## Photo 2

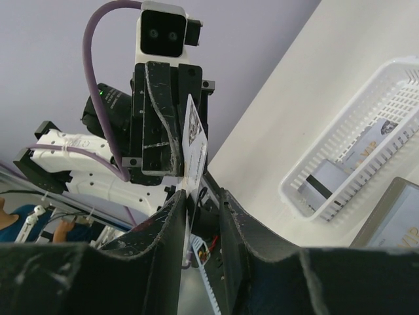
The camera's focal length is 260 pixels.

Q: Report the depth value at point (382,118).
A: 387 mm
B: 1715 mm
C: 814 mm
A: A
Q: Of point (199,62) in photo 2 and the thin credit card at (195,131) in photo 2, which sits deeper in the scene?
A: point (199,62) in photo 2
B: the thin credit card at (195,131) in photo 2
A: A
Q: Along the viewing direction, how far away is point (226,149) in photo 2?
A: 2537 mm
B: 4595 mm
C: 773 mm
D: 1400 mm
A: C
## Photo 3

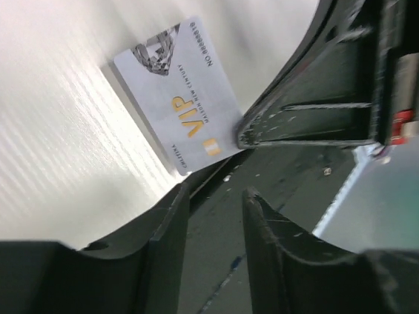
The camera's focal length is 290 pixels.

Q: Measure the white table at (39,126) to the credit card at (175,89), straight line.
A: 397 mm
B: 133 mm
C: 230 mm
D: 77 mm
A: D
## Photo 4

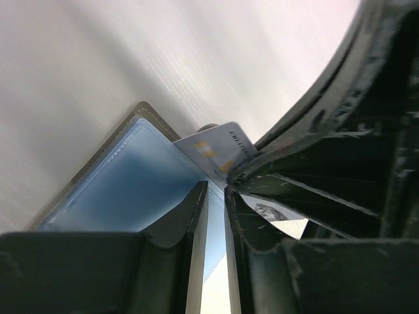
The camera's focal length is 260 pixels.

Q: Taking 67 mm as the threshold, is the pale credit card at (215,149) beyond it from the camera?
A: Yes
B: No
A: A
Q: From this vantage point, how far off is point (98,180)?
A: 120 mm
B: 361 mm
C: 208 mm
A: A
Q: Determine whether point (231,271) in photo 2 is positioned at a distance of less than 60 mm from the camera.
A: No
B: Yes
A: A
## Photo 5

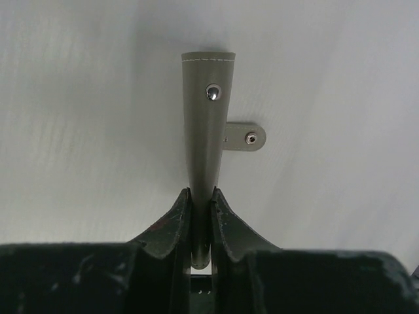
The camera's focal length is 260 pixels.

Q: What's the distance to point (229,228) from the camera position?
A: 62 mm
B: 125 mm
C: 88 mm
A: C
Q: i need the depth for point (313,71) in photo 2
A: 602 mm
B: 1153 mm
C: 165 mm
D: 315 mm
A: A
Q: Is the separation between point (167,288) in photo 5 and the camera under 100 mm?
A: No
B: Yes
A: B
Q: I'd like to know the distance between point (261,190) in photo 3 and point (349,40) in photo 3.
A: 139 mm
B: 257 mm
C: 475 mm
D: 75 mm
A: A
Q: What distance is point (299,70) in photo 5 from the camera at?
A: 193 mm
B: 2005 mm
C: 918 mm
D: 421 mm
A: A
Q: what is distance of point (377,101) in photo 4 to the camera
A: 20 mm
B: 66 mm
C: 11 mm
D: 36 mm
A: B
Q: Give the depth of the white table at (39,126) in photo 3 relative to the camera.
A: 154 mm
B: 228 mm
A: A
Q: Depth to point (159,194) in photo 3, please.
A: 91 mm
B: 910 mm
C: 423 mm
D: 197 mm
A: D
